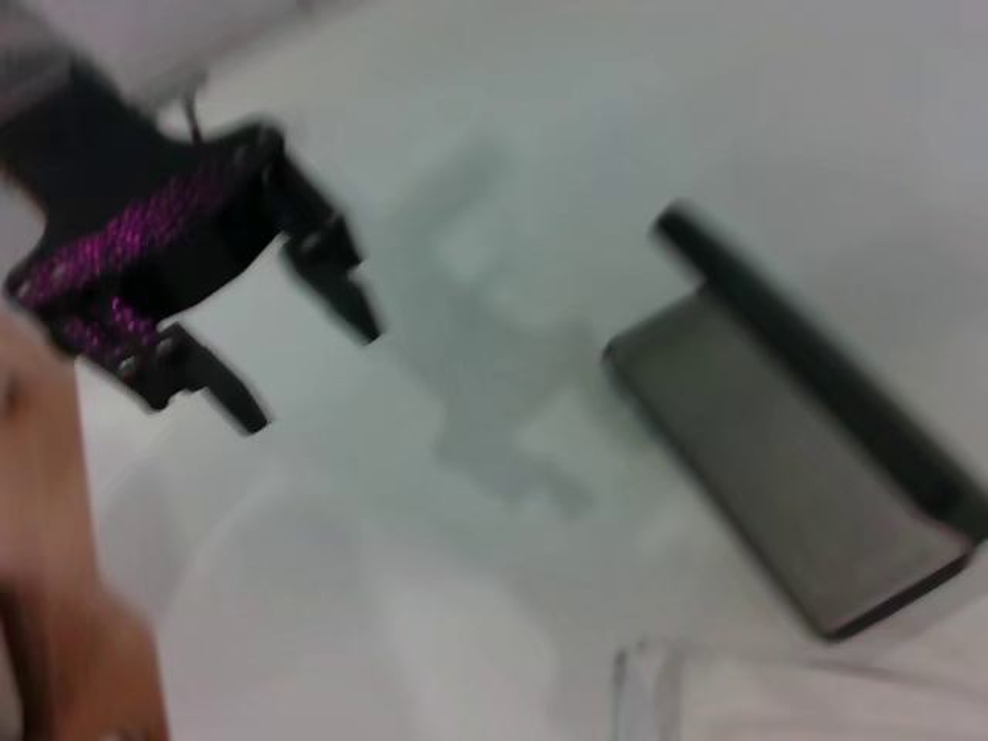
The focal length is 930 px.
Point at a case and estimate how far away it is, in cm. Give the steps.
Pixel: (803, 480)
Edges: (655, 316), (929, 590)
Size in pixels = √((929 - 655)² + (590 - 316)²) = 387 px
Real size ≈ 16.8 cm
Distance = focal length · real size / size in pixels = 930 · 16.8 / 387 = 40.4 cm
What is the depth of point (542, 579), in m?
0.394
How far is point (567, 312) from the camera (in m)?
0.465
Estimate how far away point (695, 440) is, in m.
0.406
